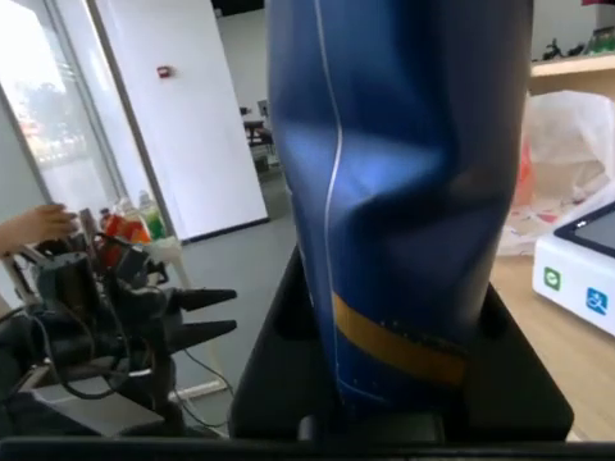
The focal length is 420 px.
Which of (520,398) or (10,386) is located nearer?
(520,398)

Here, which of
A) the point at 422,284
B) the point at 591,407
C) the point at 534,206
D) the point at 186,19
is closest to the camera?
the point at 422,284

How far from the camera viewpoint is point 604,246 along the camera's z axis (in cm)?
31.6

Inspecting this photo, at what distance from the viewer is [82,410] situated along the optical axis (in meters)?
0.489

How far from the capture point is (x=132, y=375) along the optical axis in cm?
50.8

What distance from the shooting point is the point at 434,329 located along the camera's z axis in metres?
0.061

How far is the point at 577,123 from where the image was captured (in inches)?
22.41

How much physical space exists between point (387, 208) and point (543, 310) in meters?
0.370

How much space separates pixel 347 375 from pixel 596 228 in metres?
0.373

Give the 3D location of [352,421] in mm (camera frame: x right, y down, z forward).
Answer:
(8, 32, 68)

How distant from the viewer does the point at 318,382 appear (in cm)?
7.2

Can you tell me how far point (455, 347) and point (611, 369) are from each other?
0.293 meters

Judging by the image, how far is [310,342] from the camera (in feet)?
0.263

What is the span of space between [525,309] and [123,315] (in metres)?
0.451

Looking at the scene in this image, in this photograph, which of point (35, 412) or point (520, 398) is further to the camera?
point (35, 412)

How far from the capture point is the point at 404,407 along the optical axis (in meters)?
0.067

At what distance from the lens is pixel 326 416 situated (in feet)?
0.218

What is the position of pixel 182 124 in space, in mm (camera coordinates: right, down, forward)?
(-1042, -888, 3637)

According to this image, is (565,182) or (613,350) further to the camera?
(565,182)

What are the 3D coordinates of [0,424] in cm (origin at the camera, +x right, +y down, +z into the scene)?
(-33.6, 21.4, 49.2)

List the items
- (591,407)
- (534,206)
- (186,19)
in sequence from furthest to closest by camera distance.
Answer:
(186,19) → (534,206) → (591,407)

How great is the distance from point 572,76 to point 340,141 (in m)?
0.900

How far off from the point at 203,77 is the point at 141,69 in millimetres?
475
